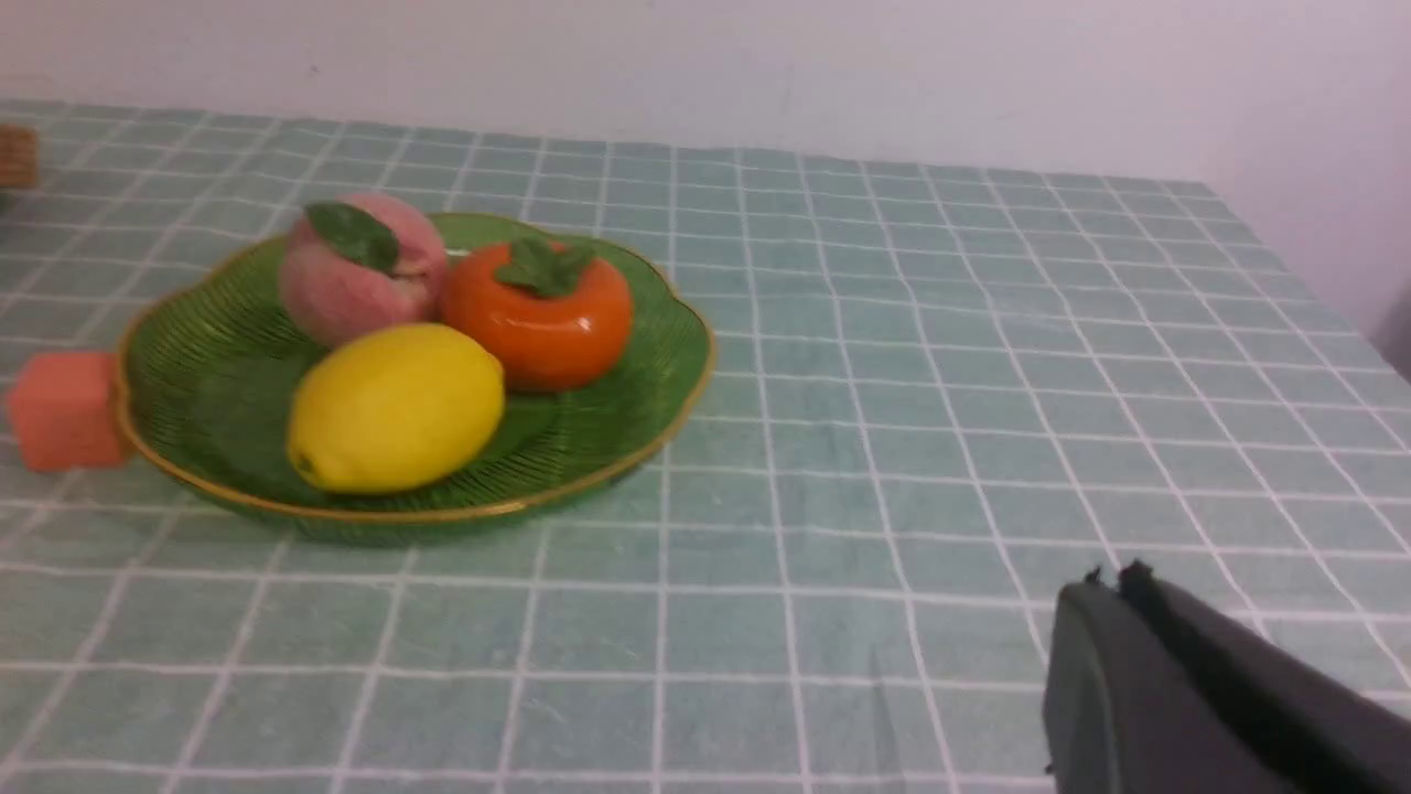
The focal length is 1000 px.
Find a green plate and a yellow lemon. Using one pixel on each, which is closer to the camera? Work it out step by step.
Green plate: pixel (217, 356), depth ≈ 46.4 cm
Yellow lemon: pixel (399, 400), depth ≈ 37.7 cm
Comparison: 37.7 < 46.4
Closer to the camera: yellow lemon
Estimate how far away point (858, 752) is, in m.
0.329
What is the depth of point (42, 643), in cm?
33.5
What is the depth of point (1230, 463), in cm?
48.5
